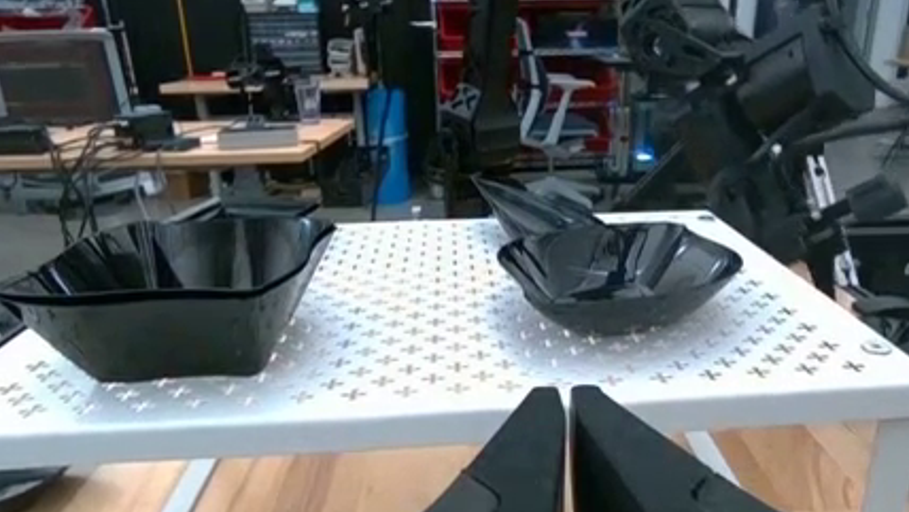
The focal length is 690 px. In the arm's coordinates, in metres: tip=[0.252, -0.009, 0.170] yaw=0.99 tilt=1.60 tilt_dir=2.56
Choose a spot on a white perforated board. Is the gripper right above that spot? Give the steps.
White perforated board: pixel (419, 349)
Spot straight below the gripper: below the image
Error right in the image ≈ -0.042 m
Error up in the image ≈ 0.127 m
Image right, in the arm's axes = (cos(yaw), sin(yaw)) = (cos(0.99), sin(0.99)) = (0.549, 0.836)
Image up, in the arm's axes = (-sin(yaw), cos(yaw)) = (-0.836, 0.549)
Move = error right × image right + error up × image up = -0.042 × (0.549, 0.836) + 0.127 × (-0.836, 0.549) = (-0.129, 0.035) m
Goal = tip + move = (0.252, -0.009) + (-0.129, 0.035) = (0.123, 0.026) m
Distance to move = √((-0.129)² + 0.035²) = 0.134 m
Lined up (within 0.02 m)? 0.134 ≥ 0.02, so no
